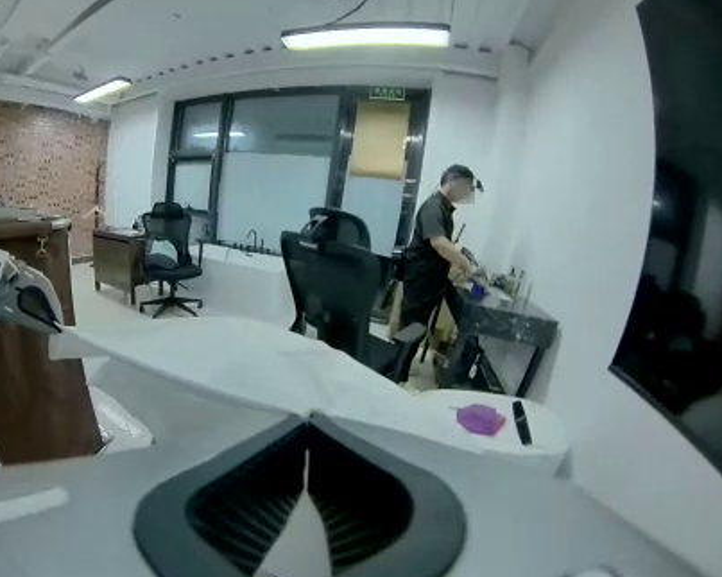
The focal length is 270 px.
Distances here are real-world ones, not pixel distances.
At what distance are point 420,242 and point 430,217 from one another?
18.5 centimetres

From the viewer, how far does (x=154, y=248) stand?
198.6 cm

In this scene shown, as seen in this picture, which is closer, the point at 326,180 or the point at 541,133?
the point at 541,133

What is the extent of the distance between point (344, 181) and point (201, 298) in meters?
2.042

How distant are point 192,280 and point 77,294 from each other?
1.423 metres

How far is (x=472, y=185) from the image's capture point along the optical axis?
5.500ft

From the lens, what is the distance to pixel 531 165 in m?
1.815

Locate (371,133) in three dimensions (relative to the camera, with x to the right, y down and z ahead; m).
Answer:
(0.160, -1.675, 2.719)

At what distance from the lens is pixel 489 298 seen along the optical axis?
4.897 ft

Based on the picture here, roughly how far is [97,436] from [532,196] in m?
2.751

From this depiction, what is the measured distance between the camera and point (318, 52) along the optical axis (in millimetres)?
2193

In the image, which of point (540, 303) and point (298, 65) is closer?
point (540, 303)

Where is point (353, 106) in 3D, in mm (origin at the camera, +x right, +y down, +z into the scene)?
(-18, -2001, 2662)

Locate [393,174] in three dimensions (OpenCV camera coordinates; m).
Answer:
(0.368, -1.210, 2.794)

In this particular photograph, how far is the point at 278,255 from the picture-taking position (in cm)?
316.7

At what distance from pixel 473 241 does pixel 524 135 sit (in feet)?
3.230

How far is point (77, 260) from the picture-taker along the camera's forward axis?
2793mm

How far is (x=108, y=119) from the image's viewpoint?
273.6 cm

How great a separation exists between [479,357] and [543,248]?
0.770m

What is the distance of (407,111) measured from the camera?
8.551 ft

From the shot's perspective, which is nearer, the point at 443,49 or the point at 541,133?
the point at 541,133
